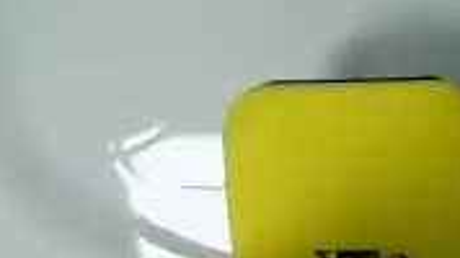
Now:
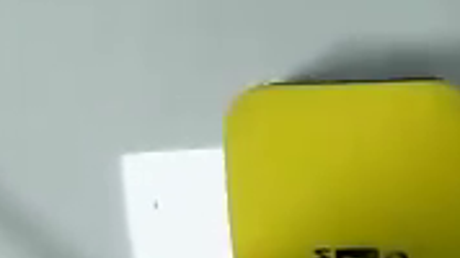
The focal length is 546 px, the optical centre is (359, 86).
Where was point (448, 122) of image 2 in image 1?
moved
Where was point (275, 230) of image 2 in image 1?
moved
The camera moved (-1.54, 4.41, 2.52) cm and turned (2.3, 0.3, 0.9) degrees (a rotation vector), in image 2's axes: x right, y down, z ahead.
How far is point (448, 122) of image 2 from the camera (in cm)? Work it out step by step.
Match in image 1: it moved, so can't triangulate
Estimated depth ≈ 9.0 cm
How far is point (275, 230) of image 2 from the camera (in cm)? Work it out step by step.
Match in image 1: it moved, so can't triangulate
Estimated depth ≈ 9.2 cm
